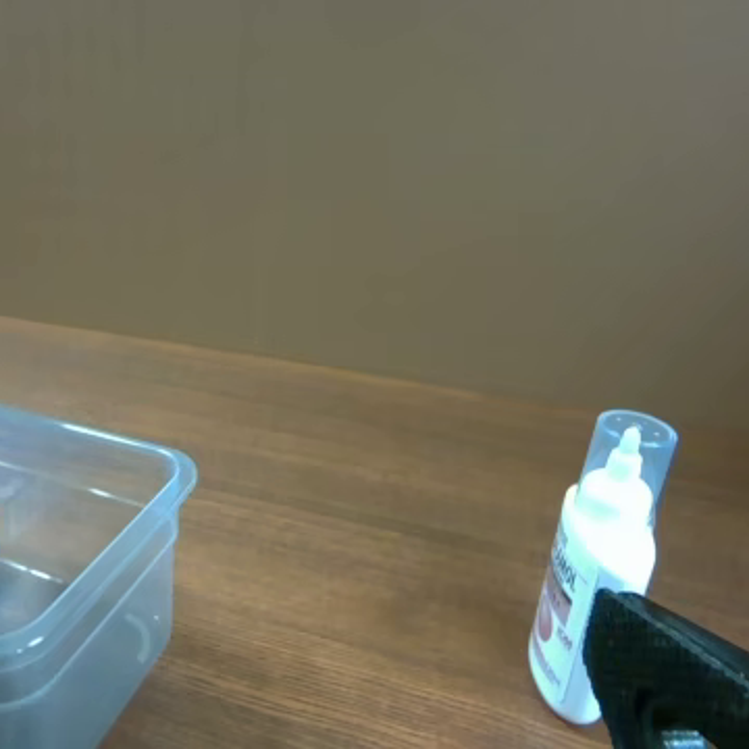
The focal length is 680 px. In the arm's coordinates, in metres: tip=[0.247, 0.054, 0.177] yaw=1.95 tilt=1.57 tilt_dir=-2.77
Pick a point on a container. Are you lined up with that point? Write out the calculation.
Container: at (100, 573)
Going straight down, the gripper lands: below the picture
Gap right in the picture ≈ -0.058 m
Gap up in the picture ≈ 0.112 m
Picture right, in the arm's axes = (cos(yaw), sin(yaw)) = (cos(1.95), sin(1.95)) = (-0.370, 0.929)
Picture up, in the arm's axes = (-sin(yaw), cos(yaw)) = (-0.929, -0.370)
Move = gap right × picture right + gap up × picture up = -0.058 × (-0.370, 0.929) + 0.112 × (-0.929, -0.370) = (-0.083, -0.095) m
Target = tip + move = (0.247, 0.054) + (-0.083, -0.095) = (0.164, -0.041) m
Length of the move = √((-0.083)² + (-0.095)²) = 0.126 m
Lined up (within 0.02 m)? 0.126 ≥ 0.02, so no
